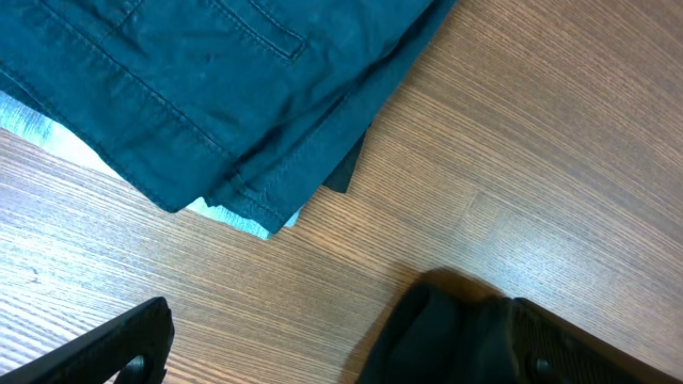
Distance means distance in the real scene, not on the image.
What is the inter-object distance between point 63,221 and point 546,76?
369mm

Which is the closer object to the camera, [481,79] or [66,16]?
[66,16]

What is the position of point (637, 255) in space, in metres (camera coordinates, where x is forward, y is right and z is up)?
(0.317, 0.273, -0.058)

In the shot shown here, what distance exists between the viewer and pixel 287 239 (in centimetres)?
26.0

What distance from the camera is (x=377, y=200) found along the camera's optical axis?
266 millimetres

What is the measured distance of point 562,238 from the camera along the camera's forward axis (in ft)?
0.984

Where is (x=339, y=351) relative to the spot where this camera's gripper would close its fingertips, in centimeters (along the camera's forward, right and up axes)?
(18.9, -0.1, -9.7)

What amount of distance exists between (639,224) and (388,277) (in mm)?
238

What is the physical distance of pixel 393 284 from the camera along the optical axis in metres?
0.281

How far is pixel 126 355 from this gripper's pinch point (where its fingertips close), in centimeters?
5.1

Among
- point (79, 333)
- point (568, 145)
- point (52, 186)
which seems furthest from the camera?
point (568, 145)

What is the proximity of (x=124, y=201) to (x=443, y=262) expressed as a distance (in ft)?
0.799

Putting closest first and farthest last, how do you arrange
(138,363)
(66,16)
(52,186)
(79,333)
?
1. (138,363)
2. (66,16)
3. (52,186)
4. (79,333)

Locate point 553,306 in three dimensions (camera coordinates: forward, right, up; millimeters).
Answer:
(312, 191, -103)

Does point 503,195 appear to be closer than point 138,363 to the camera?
No

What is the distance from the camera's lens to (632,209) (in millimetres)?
306

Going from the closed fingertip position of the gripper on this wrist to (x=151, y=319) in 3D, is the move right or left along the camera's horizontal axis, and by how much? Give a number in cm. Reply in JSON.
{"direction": "left", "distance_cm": 4.6}

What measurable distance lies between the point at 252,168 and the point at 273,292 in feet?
0.401

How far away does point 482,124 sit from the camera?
268mm

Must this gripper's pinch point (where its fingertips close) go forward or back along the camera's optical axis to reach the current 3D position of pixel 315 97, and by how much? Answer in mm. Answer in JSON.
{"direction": "forward", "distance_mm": 77}

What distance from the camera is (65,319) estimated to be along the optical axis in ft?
0.801

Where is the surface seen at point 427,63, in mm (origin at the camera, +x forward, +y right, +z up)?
(253, 62, 95)

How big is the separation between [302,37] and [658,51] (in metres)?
0.305

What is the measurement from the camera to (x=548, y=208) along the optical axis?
0.292 meters

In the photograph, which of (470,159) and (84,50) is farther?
(470,159)

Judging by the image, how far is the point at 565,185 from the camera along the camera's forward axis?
29.0 centimetres

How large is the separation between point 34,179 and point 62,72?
0.113 m
